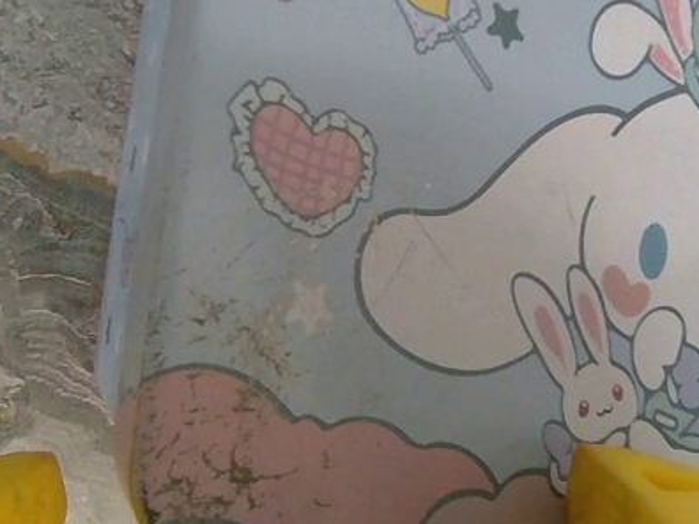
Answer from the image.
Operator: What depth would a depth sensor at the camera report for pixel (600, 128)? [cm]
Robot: About 10.0 centimeters
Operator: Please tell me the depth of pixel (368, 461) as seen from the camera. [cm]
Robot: About 8.5 centimeters
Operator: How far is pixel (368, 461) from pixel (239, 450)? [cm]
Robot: About 1.6 centimeters
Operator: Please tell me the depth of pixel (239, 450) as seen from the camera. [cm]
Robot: About 7.8 centimeters
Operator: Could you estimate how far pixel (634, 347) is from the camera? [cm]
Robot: About 10.3 centimeters
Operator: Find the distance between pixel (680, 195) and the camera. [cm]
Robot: About 10.7 centimeters
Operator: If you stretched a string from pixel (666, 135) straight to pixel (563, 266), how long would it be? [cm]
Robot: About 2.7 centimeters
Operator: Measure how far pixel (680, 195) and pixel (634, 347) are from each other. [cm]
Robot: About 2.4 centimeters
